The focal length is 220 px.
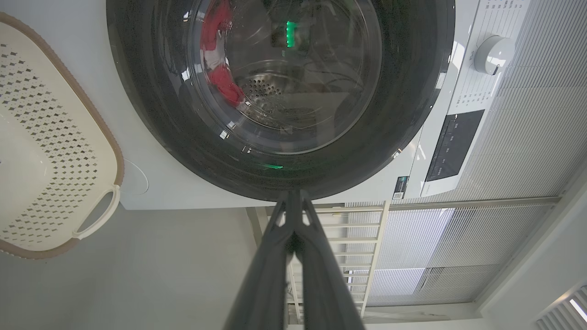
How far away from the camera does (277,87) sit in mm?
431

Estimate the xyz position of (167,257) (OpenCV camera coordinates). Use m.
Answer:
(-0.437, 0.277, 0.754)

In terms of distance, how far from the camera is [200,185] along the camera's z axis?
503mm

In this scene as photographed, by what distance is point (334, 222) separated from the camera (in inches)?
74.66

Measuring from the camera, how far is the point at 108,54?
343 mm

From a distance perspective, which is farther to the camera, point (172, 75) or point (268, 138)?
point (268, 138)

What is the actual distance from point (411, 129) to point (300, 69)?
220 mm

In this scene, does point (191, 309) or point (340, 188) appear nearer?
point (340, 188)

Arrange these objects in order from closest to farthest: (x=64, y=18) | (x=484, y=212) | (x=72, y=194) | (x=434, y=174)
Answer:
1. (x=64, y=18)
2. (x=72, y=194)
3. (x=434, y=174)
4. (x=484, y=212)

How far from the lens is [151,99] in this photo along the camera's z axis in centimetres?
34.8

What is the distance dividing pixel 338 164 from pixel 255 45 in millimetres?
266

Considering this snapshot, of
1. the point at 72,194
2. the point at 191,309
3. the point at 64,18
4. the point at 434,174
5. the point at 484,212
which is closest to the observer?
the point at 64,18

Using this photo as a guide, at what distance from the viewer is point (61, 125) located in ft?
1.22

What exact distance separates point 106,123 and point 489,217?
2.52 meters

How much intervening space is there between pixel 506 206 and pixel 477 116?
6.474ft

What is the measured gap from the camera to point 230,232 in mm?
1357

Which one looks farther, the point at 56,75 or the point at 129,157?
the point at 129,157

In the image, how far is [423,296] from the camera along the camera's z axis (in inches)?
109.07

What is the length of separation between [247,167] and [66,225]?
0.31m

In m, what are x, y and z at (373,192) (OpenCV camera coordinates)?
(0.179, 0.036, 0.509)

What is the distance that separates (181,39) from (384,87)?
32.4 centimetres

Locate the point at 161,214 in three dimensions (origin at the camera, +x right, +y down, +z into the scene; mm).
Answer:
(-445, 127, 736)

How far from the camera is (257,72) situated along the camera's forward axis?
1.396 ft
